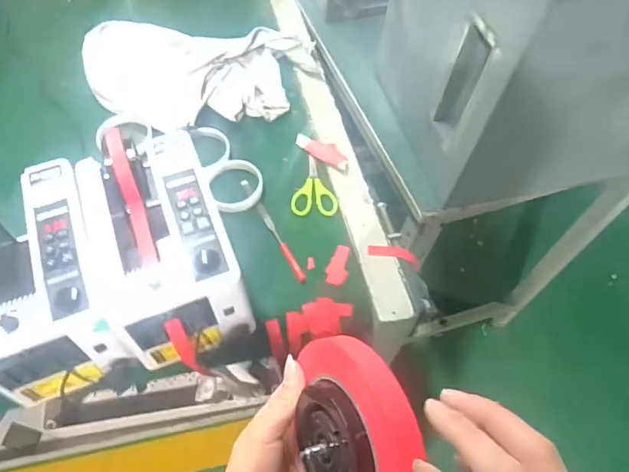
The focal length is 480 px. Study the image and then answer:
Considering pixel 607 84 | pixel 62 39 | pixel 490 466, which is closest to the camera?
pixel 490 466

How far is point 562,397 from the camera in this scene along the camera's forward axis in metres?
1.299

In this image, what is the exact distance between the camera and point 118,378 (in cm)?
51.4

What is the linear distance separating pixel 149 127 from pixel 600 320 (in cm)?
126.6

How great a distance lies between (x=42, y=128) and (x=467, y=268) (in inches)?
50.17

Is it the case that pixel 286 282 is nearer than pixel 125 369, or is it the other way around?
pixel 125 369

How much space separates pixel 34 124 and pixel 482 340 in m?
1.276

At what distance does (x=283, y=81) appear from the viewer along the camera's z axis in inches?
31.41

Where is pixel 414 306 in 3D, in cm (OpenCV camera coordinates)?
(12.1, 8.6, 59.2)

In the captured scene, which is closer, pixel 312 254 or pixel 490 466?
pixel 490 466

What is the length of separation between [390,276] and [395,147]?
0.833 ft

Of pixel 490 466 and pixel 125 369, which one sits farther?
pixel 125 369

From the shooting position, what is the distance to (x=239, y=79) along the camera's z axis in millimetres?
768

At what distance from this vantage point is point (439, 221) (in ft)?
2.364

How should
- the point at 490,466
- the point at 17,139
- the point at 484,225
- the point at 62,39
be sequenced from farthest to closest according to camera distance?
1. the point at 484,225
2. the point at 62,39
3. the point at 17,139
4. the point at 490,466

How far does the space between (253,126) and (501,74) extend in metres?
0.369

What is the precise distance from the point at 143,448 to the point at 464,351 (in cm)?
97.3

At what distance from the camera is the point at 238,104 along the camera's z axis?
2.431 feet

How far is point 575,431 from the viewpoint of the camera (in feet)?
4.202

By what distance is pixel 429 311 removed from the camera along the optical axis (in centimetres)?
130.3

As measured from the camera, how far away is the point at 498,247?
154.9 centimetres

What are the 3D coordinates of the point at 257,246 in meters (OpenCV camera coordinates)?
(-0.076, 0.014, 0.629)

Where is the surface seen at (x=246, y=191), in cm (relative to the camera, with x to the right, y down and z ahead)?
(-9.9, -6.5, 68.0)
